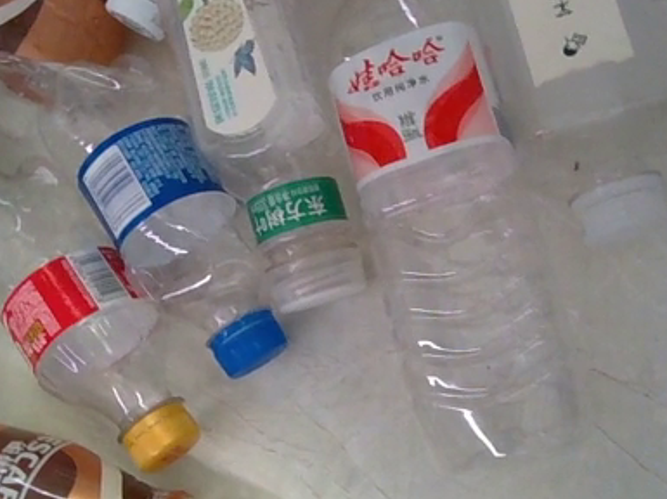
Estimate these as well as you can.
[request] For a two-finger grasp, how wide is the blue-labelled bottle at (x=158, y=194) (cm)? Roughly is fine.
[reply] Around 5 centimetres
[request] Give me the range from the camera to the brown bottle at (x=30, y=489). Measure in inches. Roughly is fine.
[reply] Around 11 inches
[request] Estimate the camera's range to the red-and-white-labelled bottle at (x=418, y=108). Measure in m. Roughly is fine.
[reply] Around 0.24 metres
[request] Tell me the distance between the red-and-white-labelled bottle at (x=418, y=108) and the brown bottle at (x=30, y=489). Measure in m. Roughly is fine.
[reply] Around 0.22 metres
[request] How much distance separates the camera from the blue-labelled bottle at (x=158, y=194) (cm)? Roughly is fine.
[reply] Around 28 centimetres
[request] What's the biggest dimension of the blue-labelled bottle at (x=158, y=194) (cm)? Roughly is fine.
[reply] Around 15 centimetres
